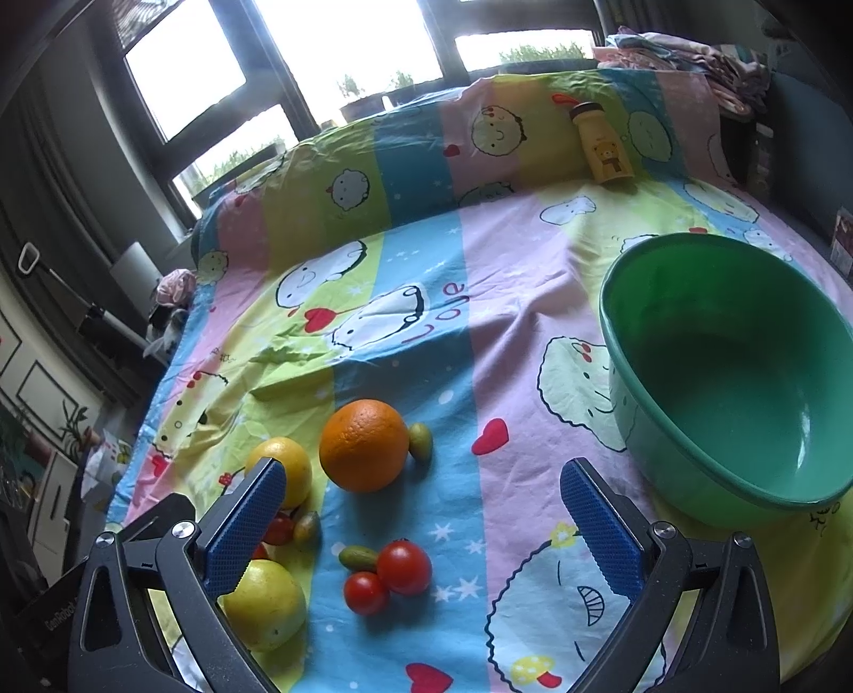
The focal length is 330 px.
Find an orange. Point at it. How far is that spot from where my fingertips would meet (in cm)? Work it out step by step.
Where the fingertips would meet: at (426, 455), depth ≈ 12.9 cm
Orange: at (365, 436), depth ≈ 19.0 cm
Forward = object depth - fingertip depth = 19.0 - 12.9 = 6.1 cm
Right of the fingertips ≈ -3.5 cm
Down from the fingertips ≈ 0.6 cm
Distance = √(forward² + right² + down²) = √(6.1² + (-3.5)² + 0.6²) = 7.1 cm
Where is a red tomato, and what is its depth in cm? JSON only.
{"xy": [404, 566], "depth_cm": 14.8}
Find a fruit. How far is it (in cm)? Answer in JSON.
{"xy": [265, 610], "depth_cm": 13.0}
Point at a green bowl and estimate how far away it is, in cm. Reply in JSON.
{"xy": [673, 297], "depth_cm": 19.8}
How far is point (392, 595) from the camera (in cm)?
16.0
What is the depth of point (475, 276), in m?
0.33
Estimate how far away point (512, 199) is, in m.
0.42
